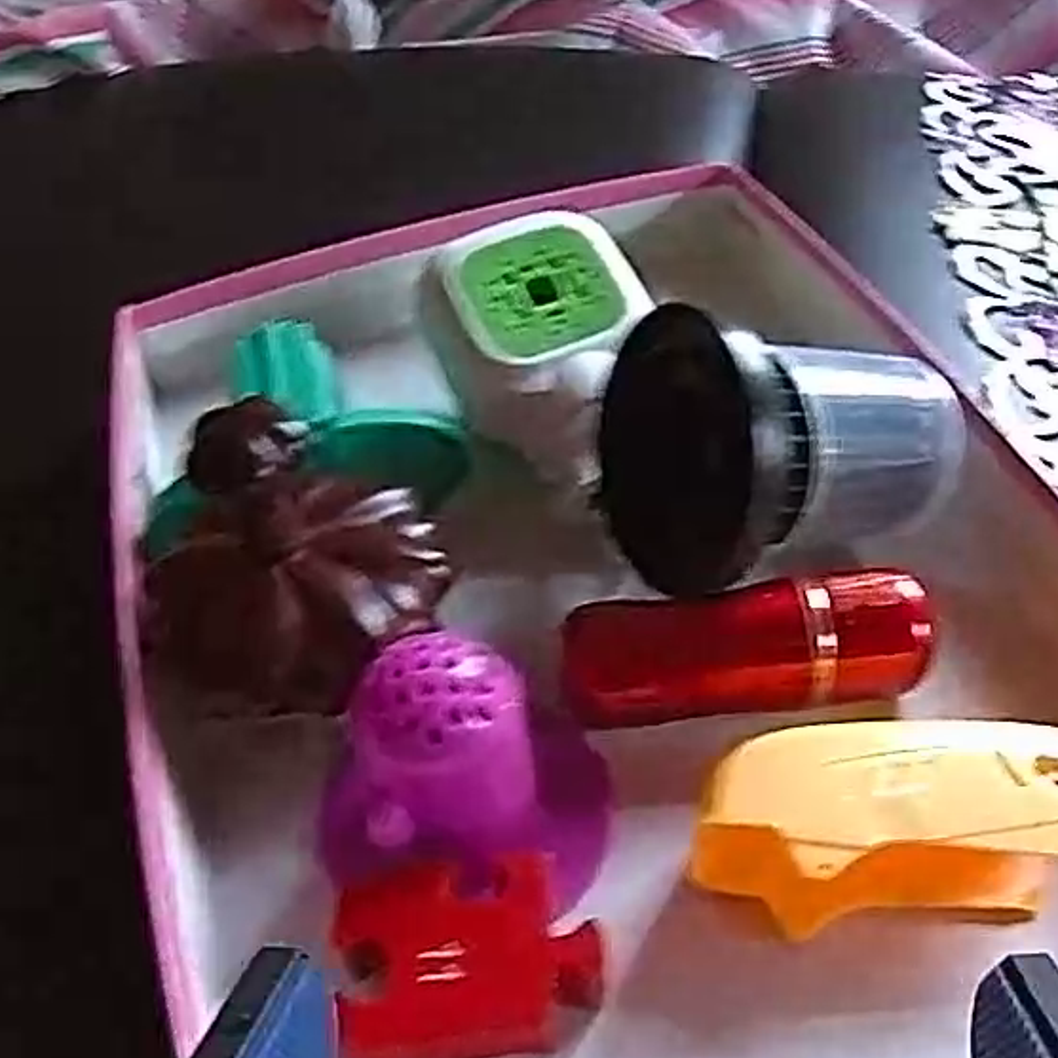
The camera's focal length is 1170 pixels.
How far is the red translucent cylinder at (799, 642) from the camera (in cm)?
22.8
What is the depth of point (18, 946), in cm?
21.0
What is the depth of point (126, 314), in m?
0.295
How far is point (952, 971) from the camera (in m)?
0.200
